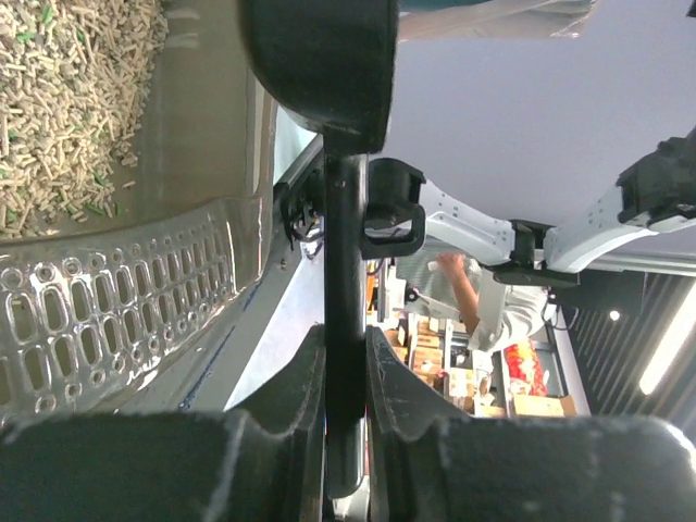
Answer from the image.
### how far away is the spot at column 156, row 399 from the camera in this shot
around 0.294 m

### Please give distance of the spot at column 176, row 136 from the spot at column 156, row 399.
around 0.179 m

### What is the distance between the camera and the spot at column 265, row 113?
around 0.253 m

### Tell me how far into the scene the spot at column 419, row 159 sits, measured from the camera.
around 0.851 m

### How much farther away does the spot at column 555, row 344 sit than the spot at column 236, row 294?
around 4.010 m

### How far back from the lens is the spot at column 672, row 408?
around 2.899 m

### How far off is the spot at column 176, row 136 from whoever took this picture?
around 0.271 m

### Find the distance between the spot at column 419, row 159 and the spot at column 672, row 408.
around 3.154 m

